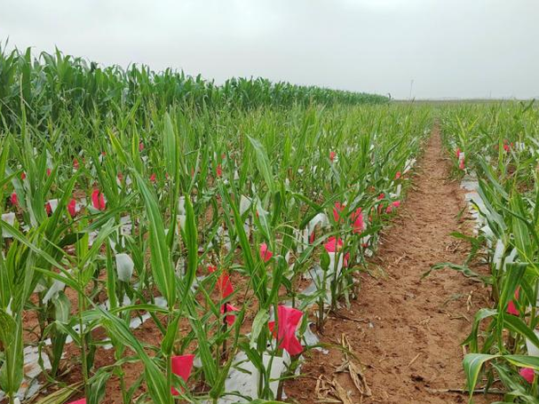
**distance the surface at (336, 375) and the red ribbon on plant at (287, 329)
(A) 0.93 m
(B) 1.83 m
(C) 0.66 m
(D) 1.30 m**
C

**For the red ribbon on plant at (287, 329) and the surface at (336, 375), whose distance to the camera is larger?
(A) the surface at (336, 375)
(B) the red ribbon on plant at (287, 329)**
A

**How far is the surface at (403, 351) away from the surface at (431, 375)?
(A) 0.35 m
(B) 0.22 m**
B

**So how far away from us is the surface at (389, 373) in this picture?
(A) 2.42 m
(B) 4.81 m**
A

